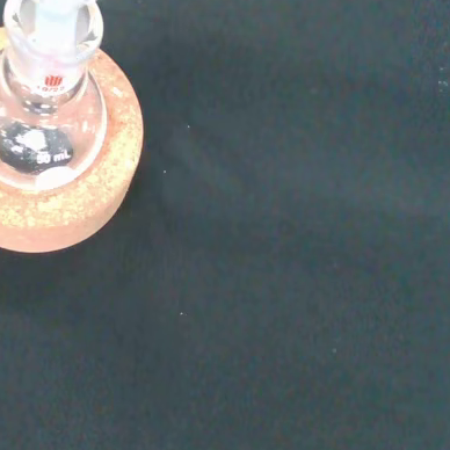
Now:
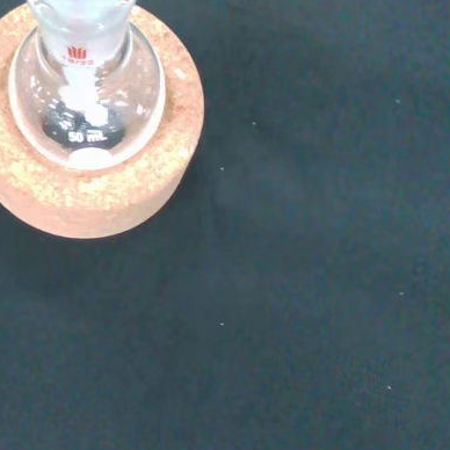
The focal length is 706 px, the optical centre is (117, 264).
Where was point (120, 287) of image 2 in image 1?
[84, 291]
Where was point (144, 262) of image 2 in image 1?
[104, 266]
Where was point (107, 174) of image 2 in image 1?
[62, 192]
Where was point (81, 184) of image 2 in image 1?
[40, 205]
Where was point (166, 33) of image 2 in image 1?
[100, 55]
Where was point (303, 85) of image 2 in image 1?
[227, 86]
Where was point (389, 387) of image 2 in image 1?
[333, 351]
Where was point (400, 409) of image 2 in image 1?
[345, 369]
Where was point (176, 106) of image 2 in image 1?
[117, 122]
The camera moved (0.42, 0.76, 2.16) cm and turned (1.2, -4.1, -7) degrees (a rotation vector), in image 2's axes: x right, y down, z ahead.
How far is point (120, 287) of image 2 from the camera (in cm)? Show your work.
In image 1: (84, 291)
Lens distortion: small
Corrected for the turn = (84, 291) rotated by (-1.2, 4.1, 7) degrees = (130, 305)
Shift in y = 305 - 287 = 18 px
Pixels from centre = 305 - 264 = 41 px
Depth = (focal length * move down - pixels from centre * move ahead) / shift = (706 * 0.76 - 41 * 2.16) / 18 = (536.56 - 88.56) / 18 = 448 / 18 = 24.9 cm
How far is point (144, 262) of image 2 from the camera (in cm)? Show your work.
In image 1: (104, 266)
Lens distortion: small
Corrected for the turn = (104, 266) rotated by (-1.2, 4.1, 7) degrees = (153, 282)
Shift in y = 282 - 262 = 20 px
Pixels from centre = 282 - 264 = 18 px
Depth = (focal length * move down - pixels from centre * move ahead) / shift = (706 * 0.76 - 18 * 2.16) / 20 = (536.56 - 38.88) / 20 = 497.68 / 20 = 24.9 cm
